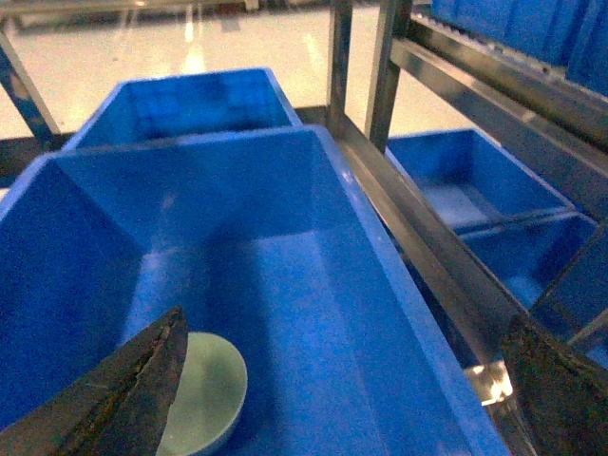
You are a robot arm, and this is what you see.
1. What's the camera's distance to the green bowl near (x=211, y=391) (centimetres)? Just the number.
38.8
2. What's the camera's distance to the surface at (x=346, y=349) (centimetres)? Just the number.
43.4
3. What's the camera's distance to the surface at (x=244, y=357) (centimetres)? Just the number.
42.7
4. What's the camera's distance to the surface at (x=513, y=147) (centimetres)? Just the number.
49.5
5. What's the camera's distance to the surface at (x=156, y=294) (centimetres)? Just the number.
51.2
6. What's the camera's distance to the surface at (x=105, y=232) (centimetres)? Just the number.
53.3
7. How far does the camera sit from the surface at (x=63, y=405) (centimetres)? Just the number.
6.5
8. How far apart, point to point, are the green bowl near (x=211, y=391) and the surface at (x=105, y=232) (centimetres)? Just the number.
28.9
